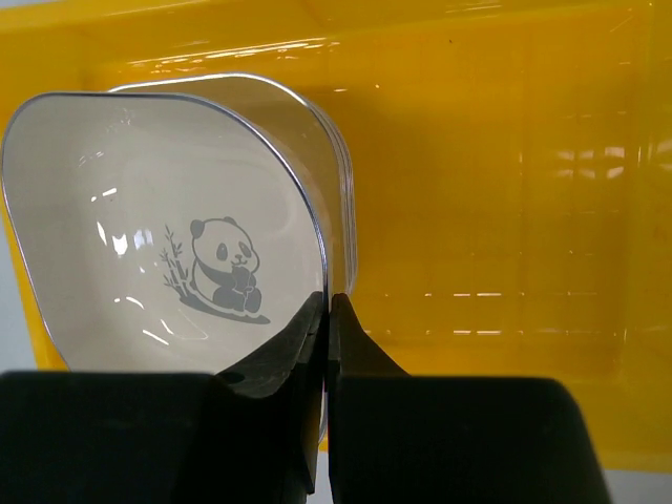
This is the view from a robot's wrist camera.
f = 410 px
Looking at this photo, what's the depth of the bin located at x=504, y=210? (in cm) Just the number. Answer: 24.1
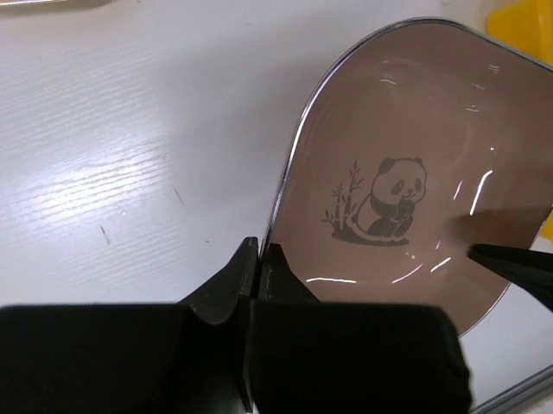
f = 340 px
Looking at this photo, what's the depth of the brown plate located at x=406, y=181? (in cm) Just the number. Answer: 17.0
